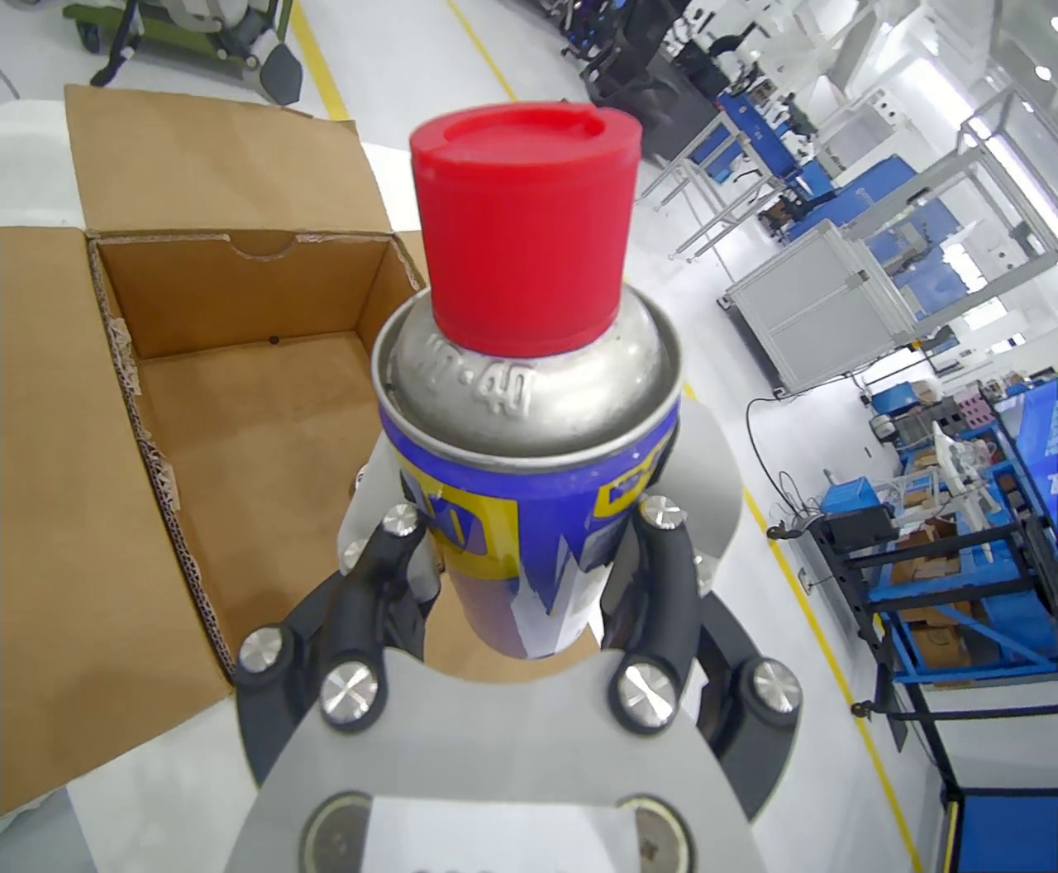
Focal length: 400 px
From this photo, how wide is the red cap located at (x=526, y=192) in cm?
Roughly 3.2 cm

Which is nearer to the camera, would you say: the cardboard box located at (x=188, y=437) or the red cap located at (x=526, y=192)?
The red cap

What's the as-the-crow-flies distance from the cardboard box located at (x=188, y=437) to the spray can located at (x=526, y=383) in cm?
Roughly 41.3 cm

